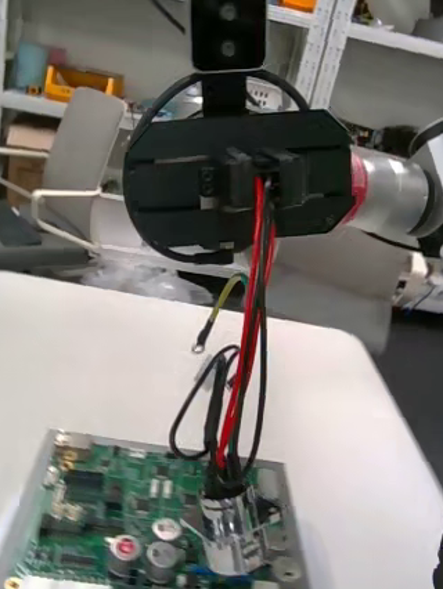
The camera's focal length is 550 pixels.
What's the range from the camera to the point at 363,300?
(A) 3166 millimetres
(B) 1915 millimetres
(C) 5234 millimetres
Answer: (B) 1915 millimetres
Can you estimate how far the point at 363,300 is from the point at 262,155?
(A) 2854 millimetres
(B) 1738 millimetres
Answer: (B) 1738 millimetres
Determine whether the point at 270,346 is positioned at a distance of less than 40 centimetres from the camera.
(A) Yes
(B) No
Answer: (B) No
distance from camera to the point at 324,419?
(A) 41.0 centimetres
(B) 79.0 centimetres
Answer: (B) 79.0 centimetres
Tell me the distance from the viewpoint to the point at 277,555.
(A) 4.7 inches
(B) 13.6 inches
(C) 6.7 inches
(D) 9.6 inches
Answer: (B) 13.6 inches
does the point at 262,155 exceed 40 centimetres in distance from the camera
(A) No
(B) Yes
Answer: (A) No
